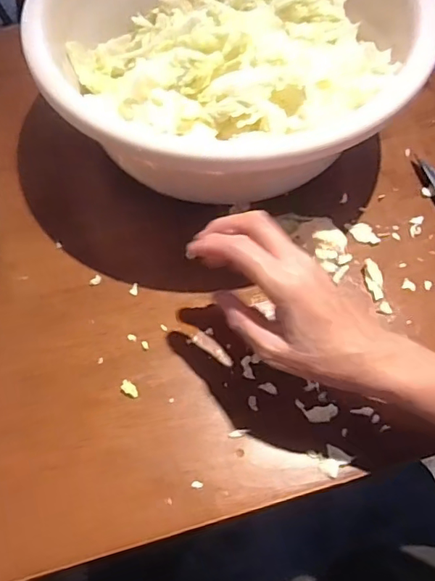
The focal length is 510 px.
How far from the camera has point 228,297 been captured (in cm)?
36.3

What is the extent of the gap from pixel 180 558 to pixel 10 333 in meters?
0.352

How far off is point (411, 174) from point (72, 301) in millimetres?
348

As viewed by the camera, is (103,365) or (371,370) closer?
(371,370)

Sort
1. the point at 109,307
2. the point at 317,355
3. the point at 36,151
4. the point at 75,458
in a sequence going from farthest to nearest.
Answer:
the point at 36,151 > the point at 109,307 > the point at 75,458 > the point at 317,355

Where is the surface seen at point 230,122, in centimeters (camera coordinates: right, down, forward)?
(0.8, -12.5, 38.9)

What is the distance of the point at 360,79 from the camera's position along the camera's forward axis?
0.414 metres

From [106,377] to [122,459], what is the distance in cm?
6.6

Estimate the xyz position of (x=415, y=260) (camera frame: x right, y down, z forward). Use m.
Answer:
(0.174, -0.026, 0.475)

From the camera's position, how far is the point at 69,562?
346mm

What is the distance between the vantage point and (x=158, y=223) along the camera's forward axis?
0.595 m

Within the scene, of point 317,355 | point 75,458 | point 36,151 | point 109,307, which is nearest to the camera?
point 317,355

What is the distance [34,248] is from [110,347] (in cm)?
12.8

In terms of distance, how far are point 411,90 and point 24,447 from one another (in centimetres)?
40.0

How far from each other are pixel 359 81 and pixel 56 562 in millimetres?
423

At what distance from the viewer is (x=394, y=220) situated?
493 mm

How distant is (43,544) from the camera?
13.69 inches

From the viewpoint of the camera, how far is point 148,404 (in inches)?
15.56

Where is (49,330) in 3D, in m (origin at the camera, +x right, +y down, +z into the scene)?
(-0.146, 0.035, 0.427)

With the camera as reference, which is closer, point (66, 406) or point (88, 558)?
point (88, 558)

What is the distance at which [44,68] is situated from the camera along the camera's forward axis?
40.0cm

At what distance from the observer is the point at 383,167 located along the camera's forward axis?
0.530m

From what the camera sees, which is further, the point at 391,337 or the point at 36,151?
the point at 36,151
